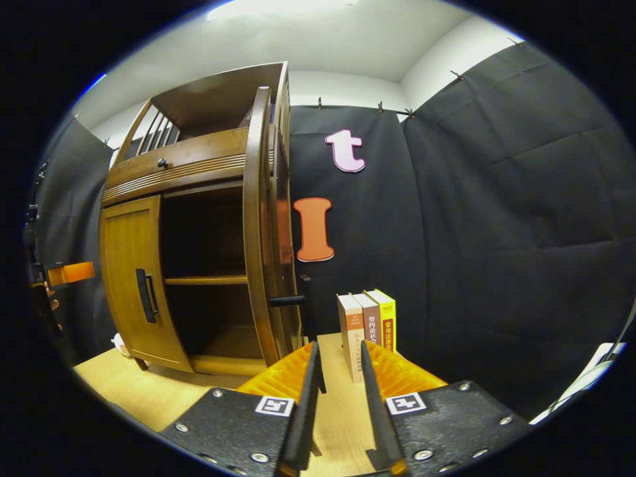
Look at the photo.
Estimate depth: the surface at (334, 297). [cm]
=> 99
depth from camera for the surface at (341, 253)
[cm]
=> 101
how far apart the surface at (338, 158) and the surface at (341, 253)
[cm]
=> 57
